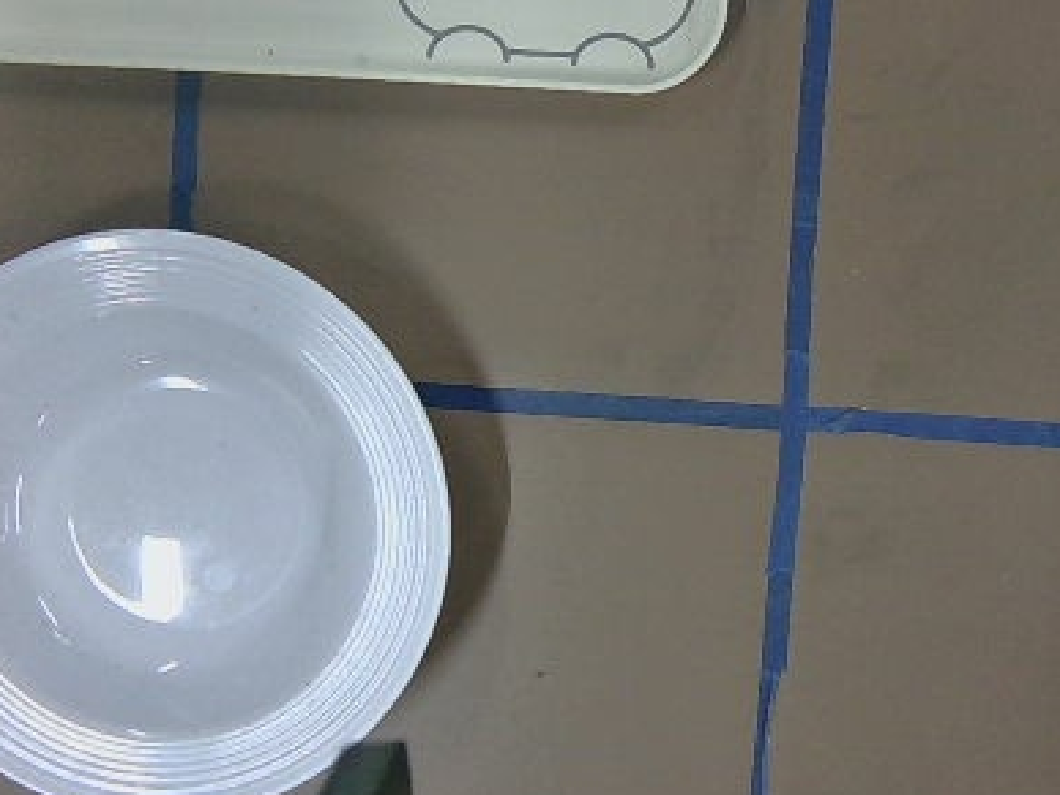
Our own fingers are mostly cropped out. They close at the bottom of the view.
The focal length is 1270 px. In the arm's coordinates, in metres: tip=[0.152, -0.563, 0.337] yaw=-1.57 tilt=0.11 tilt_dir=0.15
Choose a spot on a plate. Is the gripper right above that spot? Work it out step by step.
Plate: pixel (154, 498)
Going straight down, the gripper lands at: (747, 454)
Error right in the image ≈ -0.233 m
Error up in the image ≈ -0.013 m
Image right, in the arm's axes = (cos(yaw), sin(yaw)) = (cos(-1.57), sin(-1.57)) = (0.001, -1.000)
Image up, in the arm's axes = (-sin(yaw), cos(yaw)) = (1.000, 0.001)
Move = error right × image right + error up × image up = -0.233 × (0.001, -1.000) + (-0.013) × (1.000, 0.001) = (-0.013, 0.233) m
Target = tip + move = (0.152, -0.563) + (-0.013, 0.233) = (0.139, -0.330) m
Length of the move = √((-0.013)² + 0.233²) = 0.233 m
Lined up (within 0.02 m)? 0.233 ≥ 0.02, so no
